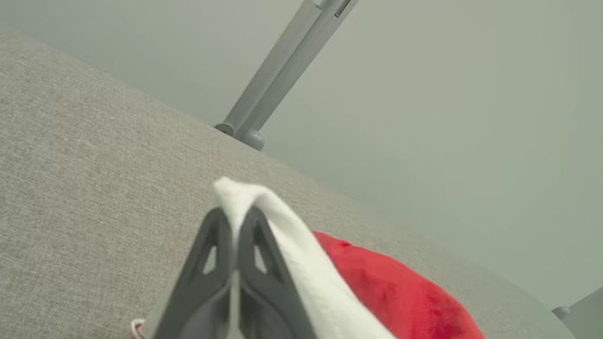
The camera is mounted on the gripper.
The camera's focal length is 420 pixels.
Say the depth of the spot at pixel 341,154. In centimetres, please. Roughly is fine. 81 centimetres
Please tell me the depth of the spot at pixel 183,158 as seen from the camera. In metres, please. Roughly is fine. 0.31 metres
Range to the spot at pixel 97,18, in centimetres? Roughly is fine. 58 centimetres
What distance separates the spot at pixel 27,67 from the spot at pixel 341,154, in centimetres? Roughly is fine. 60 centimetres
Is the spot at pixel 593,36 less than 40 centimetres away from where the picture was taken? no
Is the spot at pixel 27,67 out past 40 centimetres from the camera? no
